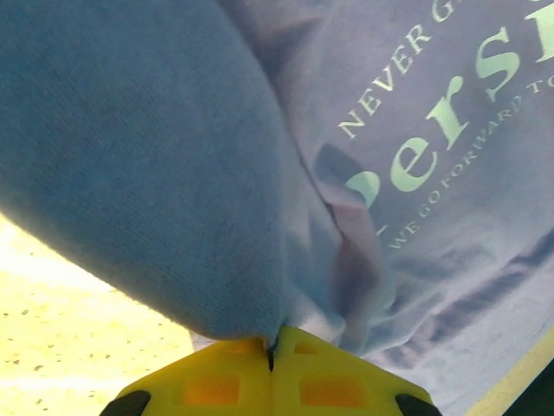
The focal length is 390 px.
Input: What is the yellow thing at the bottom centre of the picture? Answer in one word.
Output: Gripper
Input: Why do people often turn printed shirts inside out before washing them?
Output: It helps protect the print from rubbing and fading.
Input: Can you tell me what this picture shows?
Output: Yellow gripper jaws are at a piece of blue fabric with pale printed lettering, above a light speckled surface.
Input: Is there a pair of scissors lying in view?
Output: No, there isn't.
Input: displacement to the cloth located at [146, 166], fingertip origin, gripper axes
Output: It's 31 mm to the left, 37 mm up and 23 mm forward.
